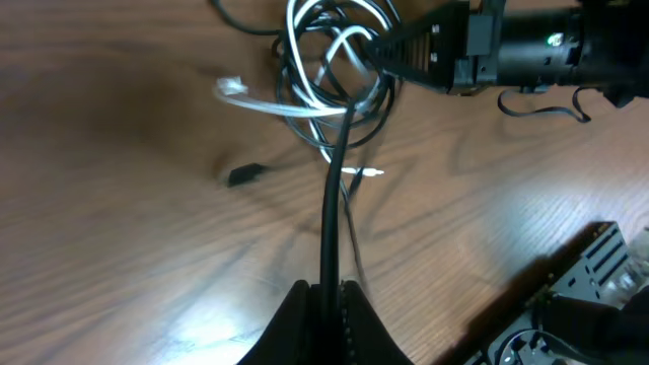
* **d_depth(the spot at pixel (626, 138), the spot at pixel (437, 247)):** 17.9 cm
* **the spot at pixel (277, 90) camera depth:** 30.9 cm
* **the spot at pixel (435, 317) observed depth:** 34.8 cm
